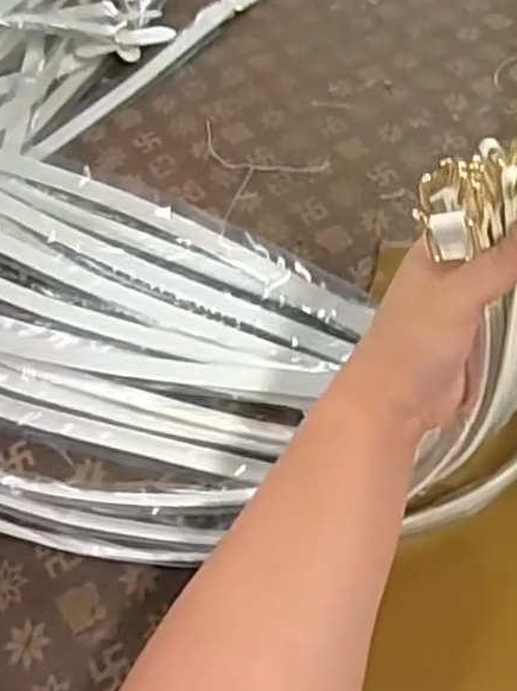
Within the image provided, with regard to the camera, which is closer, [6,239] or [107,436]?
[107,436]

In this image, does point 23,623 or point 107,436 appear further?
point 107,436

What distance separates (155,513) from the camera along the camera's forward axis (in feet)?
1.418

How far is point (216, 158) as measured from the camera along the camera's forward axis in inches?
23.22

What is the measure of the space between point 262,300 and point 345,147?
160 millimetres

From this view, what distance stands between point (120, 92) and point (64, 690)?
1.508 feet

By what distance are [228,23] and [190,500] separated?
1.483 ft

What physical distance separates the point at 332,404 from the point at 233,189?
0.837 ft

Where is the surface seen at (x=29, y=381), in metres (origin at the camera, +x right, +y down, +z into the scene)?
(-0.142, 0.022, 0.480)

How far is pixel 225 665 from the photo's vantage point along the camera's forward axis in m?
0.327

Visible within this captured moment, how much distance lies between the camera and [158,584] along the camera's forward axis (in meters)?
0.416

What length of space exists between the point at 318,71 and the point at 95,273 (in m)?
0.269

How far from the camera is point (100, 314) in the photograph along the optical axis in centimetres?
51.2

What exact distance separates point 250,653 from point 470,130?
0.420m

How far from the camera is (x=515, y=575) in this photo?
391mm

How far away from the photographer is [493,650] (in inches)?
14.80

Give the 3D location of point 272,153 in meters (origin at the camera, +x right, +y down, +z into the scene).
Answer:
(0.010, -0.149, 0.592)

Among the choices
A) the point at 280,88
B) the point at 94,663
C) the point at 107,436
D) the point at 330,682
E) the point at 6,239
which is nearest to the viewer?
the point at 330,682

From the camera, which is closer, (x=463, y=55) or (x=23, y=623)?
(x=23, y=623)

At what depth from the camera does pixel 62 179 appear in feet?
1.880

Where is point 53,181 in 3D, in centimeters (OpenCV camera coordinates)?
(-15.4, -12.4, 57.3)

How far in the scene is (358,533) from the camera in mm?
353

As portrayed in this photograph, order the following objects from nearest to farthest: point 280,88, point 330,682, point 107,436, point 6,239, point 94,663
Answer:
point 330,682, point 94,663, point 107,436, point 6,239, point 280,88
